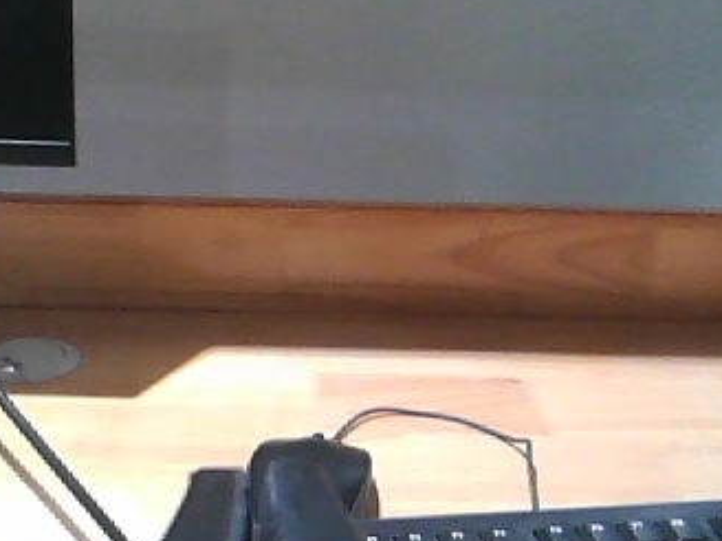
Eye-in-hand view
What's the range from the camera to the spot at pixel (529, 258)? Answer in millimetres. approximately 781 millimeters
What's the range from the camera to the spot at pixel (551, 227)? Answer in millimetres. approximately 775 millimeters
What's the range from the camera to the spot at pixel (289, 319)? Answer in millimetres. approximately 765 millimeters
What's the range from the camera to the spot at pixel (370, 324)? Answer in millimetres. approximately 766 millimeters
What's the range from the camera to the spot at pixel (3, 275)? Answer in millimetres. approximately 742 millimeters
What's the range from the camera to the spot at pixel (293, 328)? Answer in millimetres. approximately 750 millimeters
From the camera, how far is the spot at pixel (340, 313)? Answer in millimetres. approximately 780 millimeters
